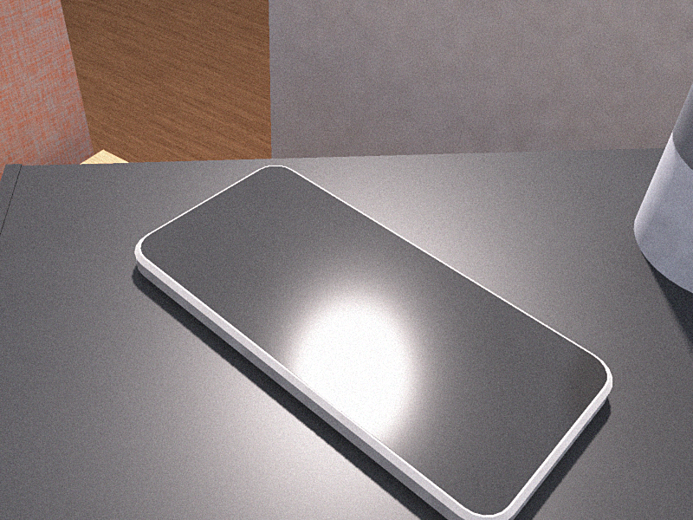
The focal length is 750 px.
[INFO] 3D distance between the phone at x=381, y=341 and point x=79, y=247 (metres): 0.108
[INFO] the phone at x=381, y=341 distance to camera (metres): 0.219
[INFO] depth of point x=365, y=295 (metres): 0.231
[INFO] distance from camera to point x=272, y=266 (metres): 0.238
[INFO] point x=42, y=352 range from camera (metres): 0.219
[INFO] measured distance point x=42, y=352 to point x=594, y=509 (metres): 0.159
